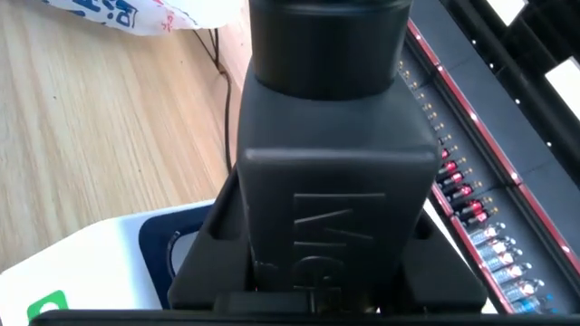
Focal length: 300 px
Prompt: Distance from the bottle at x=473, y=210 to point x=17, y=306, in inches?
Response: Looks like 74.8 inches.

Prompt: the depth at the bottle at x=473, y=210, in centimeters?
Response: I'd estimate 162.9 centimeters.

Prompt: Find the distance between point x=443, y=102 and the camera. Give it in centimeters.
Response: Around 177.1 centimeters.

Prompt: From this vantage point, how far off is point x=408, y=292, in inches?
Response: Maybe 2.8 inches.

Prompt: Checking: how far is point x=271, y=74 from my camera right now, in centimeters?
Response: That's 6.2 centimeters.

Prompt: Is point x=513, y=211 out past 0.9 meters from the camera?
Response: yep

